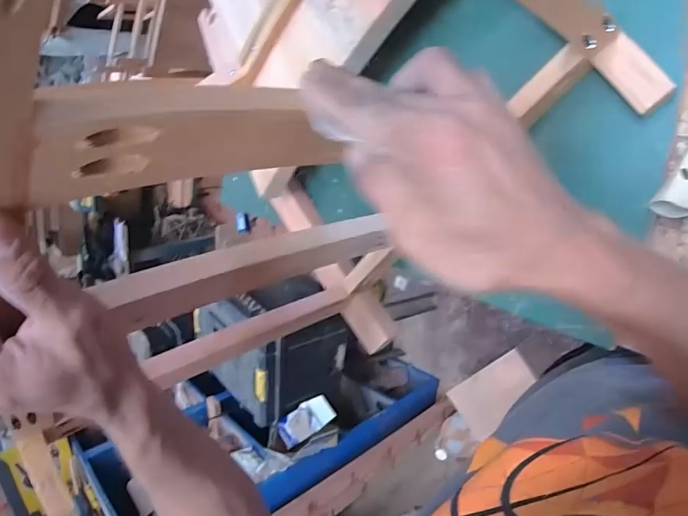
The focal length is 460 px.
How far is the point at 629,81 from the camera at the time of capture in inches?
12.04

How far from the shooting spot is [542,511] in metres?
0.220

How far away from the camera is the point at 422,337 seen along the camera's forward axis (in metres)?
1.639

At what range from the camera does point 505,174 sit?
0.179m

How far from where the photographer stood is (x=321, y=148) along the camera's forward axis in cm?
22.1

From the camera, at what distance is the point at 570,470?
0.252m

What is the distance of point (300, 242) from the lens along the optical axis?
37.6cm

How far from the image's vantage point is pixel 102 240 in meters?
1.973

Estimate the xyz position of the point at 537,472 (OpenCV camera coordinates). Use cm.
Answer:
(12.5, 14.4, 26.4)

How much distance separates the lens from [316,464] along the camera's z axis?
1146mm
